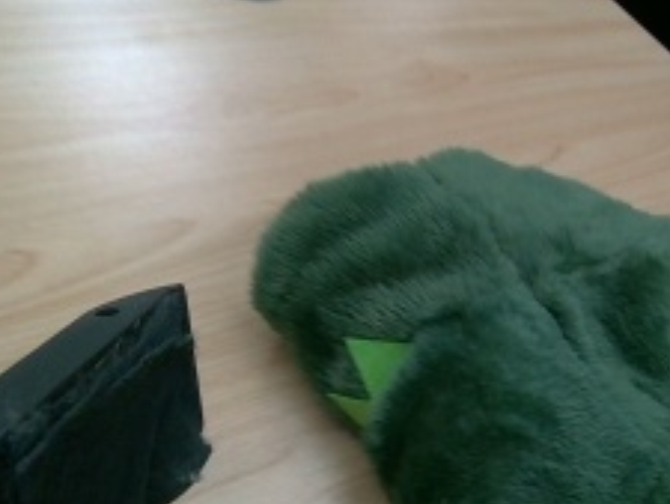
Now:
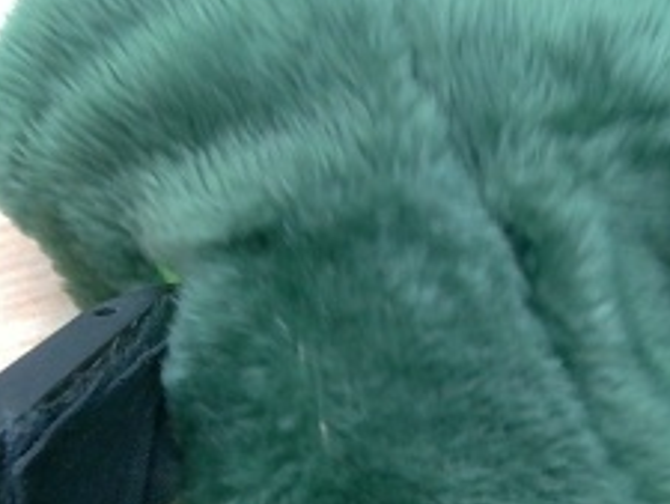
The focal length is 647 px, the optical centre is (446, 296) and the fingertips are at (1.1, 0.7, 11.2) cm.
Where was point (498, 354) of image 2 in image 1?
[557, 351]
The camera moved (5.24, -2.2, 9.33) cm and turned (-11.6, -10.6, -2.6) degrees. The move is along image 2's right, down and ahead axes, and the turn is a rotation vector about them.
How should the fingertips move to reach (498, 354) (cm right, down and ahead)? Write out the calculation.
Same point in image 1: (557, 351)
Lens distortion: small
Corrected for the turn = (557, 351) rotated by (11.6, 10.6, 2.6) degrees = (687, 227)
Shift in x = 687 - 498 = 189 px
Pixels from centre = 687 - 446 = 241 px
Depth = (focal length * move right - pixels from centre * move ahead) / shift = (647 * 5.24 - 241 * 9.33) / 189 = (3390.28 - 2248.53) / 189 = 1141.75 / 189 = 6.0 cm
Right of the camera = (x - centre x) * depth / focal length = (498 - 446) * 6.0 / 647 = 0.5 cm
Down from the camera = (y - centre y) * depth / focal length = (354 - 296) * 6.0 / 647 = 0.5 cm
Offset = (right, down, depth) - fingertips = (0.5, 0.5, 6.0) - (1.1, 0.7, 11.2) = (-0.6, -0.2, -5.2) cm
Between the fingers? maybe
